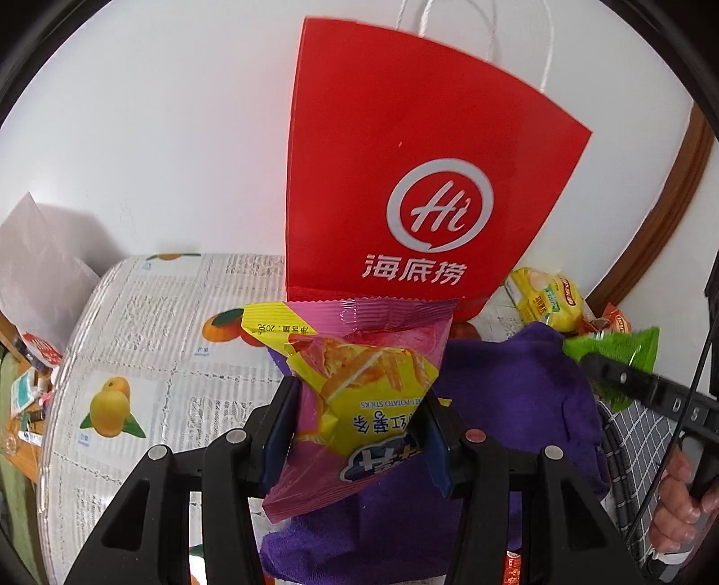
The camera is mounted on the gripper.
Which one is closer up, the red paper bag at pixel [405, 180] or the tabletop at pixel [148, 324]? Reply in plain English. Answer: The red paper bag is closer.
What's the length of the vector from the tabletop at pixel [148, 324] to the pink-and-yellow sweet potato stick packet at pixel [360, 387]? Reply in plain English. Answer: The distance is about 0.281 meters.
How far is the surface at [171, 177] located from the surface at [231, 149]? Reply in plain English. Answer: ~0.084 meters
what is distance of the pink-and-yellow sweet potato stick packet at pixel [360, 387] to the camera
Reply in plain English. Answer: Estimated at 0.086 meters.
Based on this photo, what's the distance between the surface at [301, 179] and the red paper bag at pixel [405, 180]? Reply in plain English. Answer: I'd say 0.068 meters.
